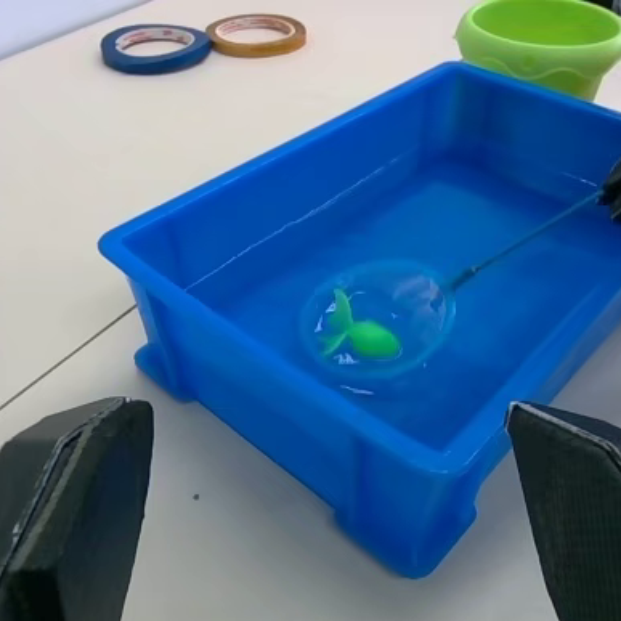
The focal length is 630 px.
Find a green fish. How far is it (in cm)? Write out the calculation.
Location: (373, 340)
Edges: (330, 322), (393, 334)
Size in pixels = √((393 - 330)² + (334 - 322)²) = 64 px
True size ≈ 3.0 cm
Distance = focal length · true size / size in pixels = 630 · 3.0 / 64 = 29.5 cm
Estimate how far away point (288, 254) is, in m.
0.33
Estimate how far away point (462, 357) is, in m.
0.29
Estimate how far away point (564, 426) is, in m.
0.08
